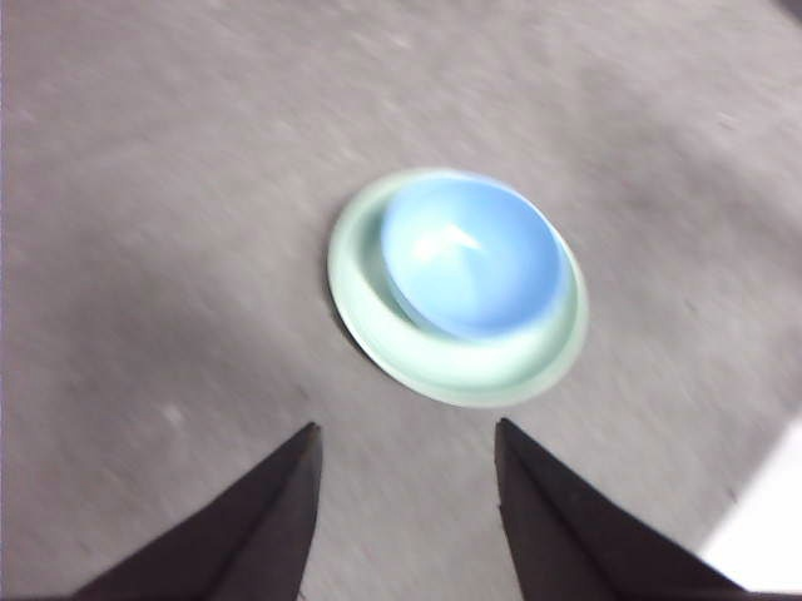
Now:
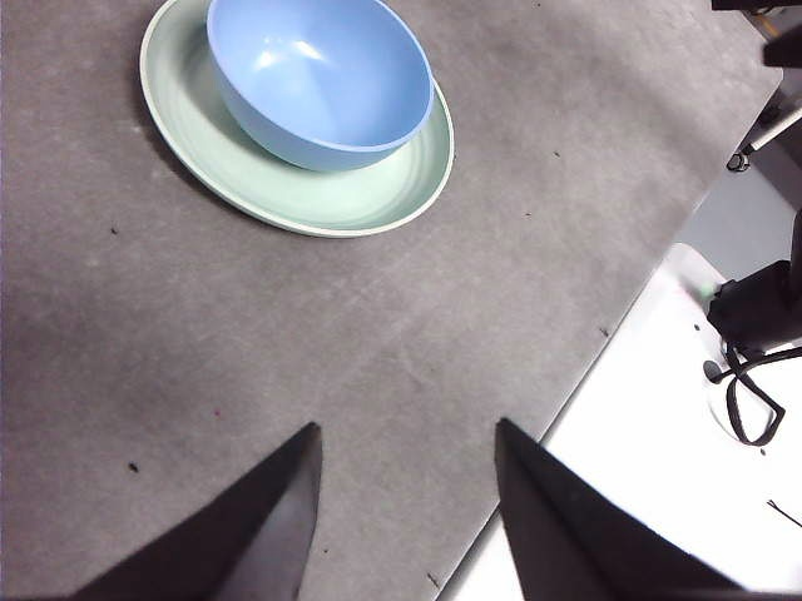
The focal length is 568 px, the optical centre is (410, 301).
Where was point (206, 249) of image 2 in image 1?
[367, 408]
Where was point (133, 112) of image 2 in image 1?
[321, 292]
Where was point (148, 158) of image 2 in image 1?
[330, 330]
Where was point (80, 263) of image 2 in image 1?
[277, 421]
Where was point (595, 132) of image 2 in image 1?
[734, 280]
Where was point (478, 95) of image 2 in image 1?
[611, 252]
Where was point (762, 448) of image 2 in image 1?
out of view
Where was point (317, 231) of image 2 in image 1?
[457, 398]
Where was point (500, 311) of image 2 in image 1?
[623, 470]
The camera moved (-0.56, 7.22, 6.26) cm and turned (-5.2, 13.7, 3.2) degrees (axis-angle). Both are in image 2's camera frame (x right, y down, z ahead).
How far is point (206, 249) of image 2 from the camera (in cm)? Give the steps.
Same point in image 1: (367, 408)
Lens distortion: small
With the camera's turn undone = (367, 408) rotated by (5.2, -13.7, -3.2) degrees = (232, 365)
Shift in y = 365 - 249 = 116 px
Pixels from centre = 365 - 301 = 64 px
Depth = (focal length · move down - pixels from centre · move ahead) / shift = (568 · 7.22 - 64 · 6.26) / 116 = (4100.96 - 400.64) / 116 = 3700.32 / 116 = 31.9 cm
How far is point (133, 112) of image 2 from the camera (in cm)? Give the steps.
Same point in image 1: (321, 292)
Lens distortion: small
With the camera's turn undone = (321, 292) rotated by (5.2, -13.7, -3.2) degrees = (171, 247)
Shift in y = 247 - 112 = 135 px
Pixels from centre = 247 - 301 = -54 px
Depth = (focal length · move down - pixels from centre · move ahead) / shift = (568 · 7.22 - (-54) · 6.26) / 135 = (4100.96 - (-338.04)) / 135 = 4439 / 135 = 32.9 cm
